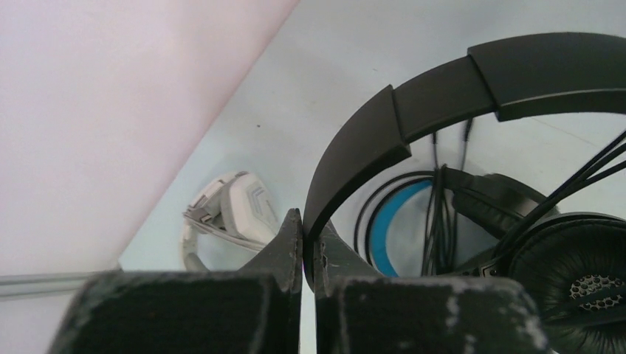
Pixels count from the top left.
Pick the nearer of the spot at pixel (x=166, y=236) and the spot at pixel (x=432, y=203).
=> The spot at pixel (x=432, y=203).
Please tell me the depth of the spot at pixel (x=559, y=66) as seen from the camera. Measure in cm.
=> ~7.4 centimeters.
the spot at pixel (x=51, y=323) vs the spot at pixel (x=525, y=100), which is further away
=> The spot at pixel (x=51, y=323).
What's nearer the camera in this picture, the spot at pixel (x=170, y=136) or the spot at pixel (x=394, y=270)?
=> The spot at pixel (x=394, y=270).
